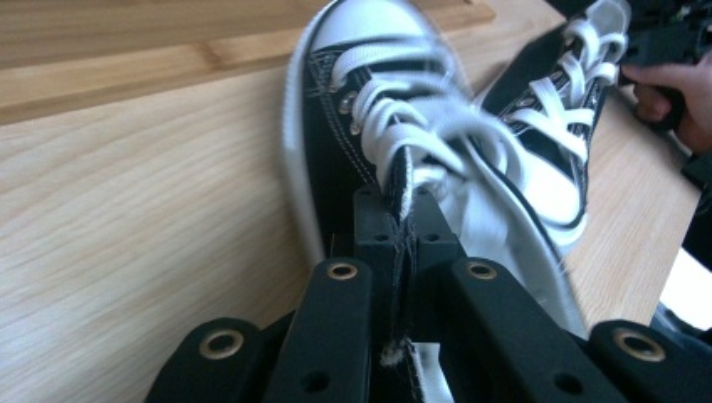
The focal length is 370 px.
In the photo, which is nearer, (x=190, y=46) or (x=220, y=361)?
(x=220, y=361)

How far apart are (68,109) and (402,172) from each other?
0.159 metres

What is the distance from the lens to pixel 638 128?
37.6cm

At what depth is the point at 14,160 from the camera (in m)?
0.146

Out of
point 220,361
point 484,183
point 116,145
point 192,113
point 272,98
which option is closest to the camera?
point 220,361

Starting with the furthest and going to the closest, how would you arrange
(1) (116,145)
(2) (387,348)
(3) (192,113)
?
(3) (192,113)
(1) (116,145)
(2) (387,348)

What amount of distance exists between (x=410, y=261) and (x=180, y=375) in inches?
1.97

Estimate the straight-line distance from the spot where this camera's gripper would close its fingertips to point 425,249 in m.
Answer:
0.033

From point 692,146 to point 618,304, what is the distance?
260 mm

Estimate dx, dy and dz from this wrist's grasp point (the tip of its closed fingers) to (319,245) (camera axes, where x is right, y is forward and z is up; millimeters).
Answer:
(-24, 35, -11)

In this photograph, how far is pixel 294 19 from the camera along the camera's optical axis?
0.845 ft

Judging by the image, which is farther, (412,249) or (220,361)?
(412,249)

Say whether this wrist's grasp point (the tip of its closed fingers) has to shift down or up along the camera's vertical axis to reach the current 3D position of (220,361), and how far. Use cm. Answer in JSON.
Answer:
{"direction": "down", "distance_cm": 1.7}

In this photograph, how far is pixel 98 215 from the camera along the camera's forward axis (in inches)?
5.75

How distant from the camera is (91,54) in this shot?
0.593 ft

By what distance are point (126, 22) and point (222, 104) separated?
7.1cm

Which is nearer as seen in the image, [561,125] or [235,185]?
[235,185]

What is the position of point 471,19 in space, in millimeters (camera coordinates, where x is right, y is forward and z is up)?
(112, 354, 179)

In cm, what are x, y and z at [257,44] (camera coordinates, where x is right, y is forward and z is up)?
(-6.0, 22.0, 9.6)

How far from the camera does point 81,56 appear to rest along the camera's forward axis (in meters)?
0.178

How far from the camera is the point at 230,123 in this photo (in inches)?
7.63

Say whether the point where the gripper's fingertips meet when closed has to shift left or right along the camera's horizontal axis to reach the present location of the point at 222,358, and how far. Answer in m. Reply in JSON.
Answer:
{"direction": "left", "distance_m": 0.030}

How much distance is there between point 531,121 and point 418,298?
0.155 meters

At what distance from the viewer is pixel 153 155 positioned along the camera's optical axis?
0.553 feet

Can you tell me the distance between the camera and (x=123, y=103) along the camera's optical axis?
7.00 inches

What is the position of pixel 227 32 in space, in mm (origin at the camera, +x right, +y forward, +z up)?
(-80, 225, 105)

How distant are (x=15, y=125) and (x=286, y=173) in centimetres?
11.5
